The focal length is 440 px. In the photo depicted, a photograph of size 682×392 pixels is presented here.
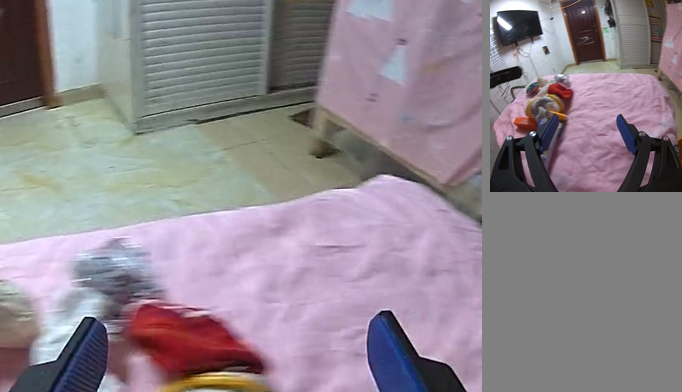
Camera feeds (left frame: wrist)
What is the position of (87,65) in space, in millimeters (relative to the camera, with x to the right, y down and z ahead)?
(-914, -786, 2402)

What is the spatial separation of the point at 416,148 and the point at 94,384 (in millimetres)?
1603

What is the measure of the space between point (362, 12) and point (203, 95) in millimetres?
958

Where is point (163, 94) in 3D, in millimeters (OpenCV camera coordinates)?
(-383, -509, 2096)

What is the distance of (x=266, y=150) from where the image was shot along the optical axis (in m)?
2.071

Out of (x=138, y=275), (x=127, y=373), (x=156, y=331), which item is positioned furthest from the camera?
(x=138, y=275)

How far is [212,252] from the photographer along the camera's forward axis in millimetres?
349

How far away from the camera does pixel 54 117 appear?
226.7cm

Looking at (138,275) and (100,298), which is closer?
(100,298)

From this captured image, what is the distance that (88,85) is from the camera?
247.1cm

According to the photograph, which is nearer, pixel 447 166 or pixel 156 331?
pixel 156 331

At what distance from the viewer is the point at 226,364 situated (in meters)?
0.217

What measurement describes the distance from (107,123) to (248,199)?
3.233 feet

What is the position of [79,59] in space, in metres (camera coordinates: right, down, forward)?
(-0.950, -0.812, 2.358)

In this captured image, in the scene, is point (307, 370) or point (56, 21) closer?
point (307, 370)

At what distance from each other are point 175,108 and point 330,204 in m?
1.877

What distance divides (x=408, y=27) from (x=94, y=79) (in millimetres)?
1832

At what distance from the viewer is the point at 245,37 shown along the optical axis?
216.2 cm

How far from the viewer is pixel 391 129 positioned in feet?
5.261

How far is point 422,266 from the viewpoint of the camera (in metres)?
0.343

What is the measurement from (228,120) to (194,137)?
270 millimetres

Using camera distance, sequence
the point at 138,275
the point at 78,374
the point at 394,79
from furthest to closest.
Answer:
1. the point at 394,79
2. the point at 138,275
3. the point at 78,374

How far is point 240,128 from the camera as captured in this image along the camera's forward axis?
7.356 ft
